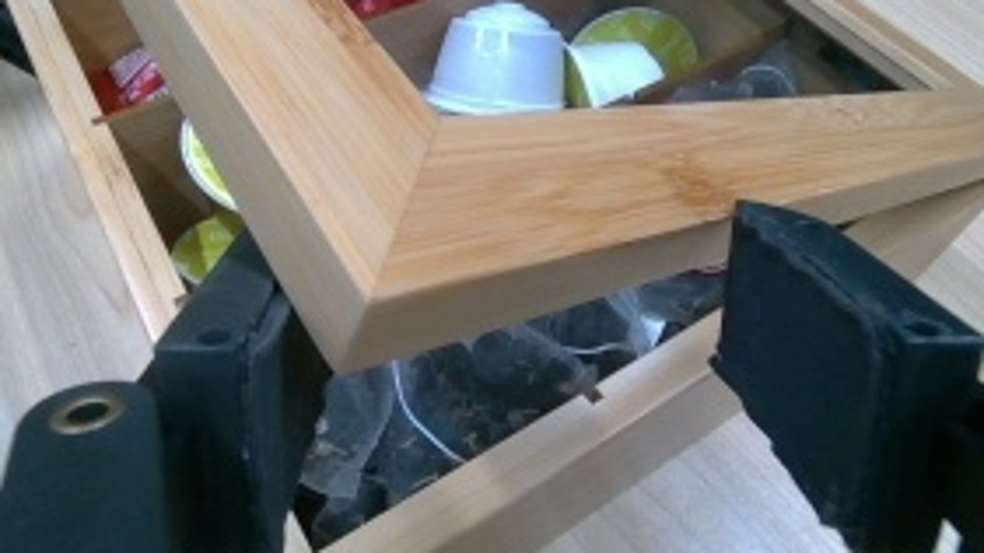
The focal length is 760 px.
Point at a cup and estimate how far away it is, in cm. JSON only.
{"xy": [502, 61], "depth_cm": 24.0}
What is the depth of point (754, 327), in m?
0.090
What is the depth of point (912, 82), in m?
0.230
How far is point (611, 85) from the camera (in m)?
0.246
